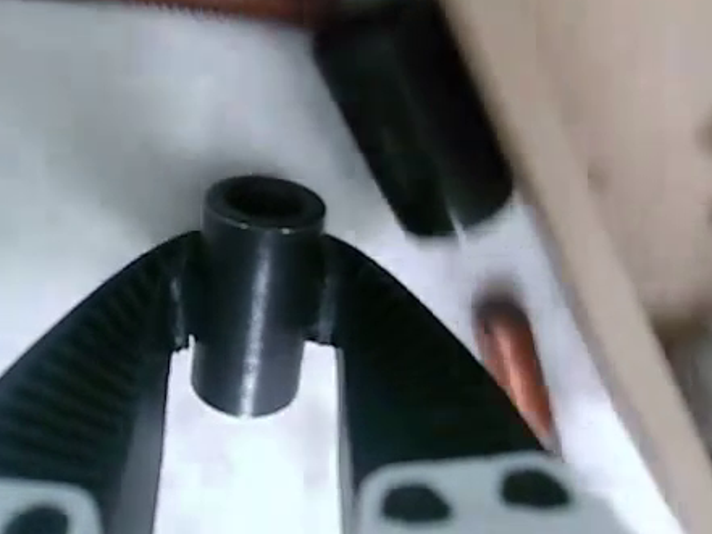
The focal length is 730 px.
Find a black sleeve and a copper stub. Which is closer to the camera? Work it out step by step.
Black sleeve: pixel (249, 357), depth ≈ 12.1 cm
Copper stub: pixel (512, 357), depth ≈ 14.4 cm
Comparison: 12.1 < 14.4
Closer to the camera: black sleeve
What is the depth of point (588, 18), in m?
0.122
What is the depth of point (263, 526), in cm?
16.0
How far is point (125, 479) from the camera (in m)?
0.086
